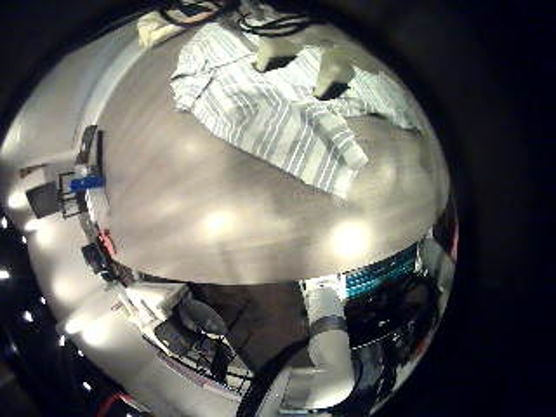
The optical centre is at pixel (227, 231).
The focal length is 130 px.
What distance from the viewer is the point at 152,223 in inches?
16.58

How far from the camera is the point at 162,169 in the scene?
0.327 m

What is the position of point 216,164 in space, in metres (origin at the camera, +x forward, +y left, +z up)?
(0.259, 0.021, 0.144)

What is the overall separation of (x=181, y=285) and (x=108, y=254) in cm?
356.0

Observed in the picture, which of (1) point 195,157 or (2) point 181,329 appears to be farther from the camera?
(2) point 181,329

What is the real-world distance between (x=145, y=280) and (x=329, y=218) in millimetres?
2821

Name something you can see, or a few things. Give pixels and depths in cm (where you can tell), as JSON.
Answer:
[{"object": "striped shirt", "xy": [287, 113]}, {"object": "round table", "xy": [226, 209], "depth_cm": 28.1}]

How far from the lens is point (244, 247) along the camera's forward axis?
0.291 m

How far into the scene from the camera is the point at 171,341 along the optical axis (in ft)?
3.192

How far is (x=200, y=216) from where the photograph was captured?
317mm

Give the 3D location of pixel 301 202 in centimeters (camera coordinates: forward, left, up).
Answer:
(21.2, -13.6, 5.2)

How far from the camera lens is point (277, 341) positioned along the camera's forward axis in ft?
4.667

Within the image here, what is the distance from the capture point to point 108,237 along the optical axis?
0.725m

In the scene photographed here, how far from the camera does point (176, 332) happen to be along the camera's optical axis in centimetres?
100.9

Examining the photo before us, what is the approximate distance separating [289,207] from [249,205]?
0.078 m

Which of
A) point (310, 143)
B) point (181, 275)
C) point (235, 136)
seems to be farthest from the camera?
point (181, 275)

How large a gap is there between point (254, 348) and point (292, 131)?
2.662 m

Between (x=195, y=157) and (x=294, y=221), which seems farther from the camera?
(x=195, y=157)
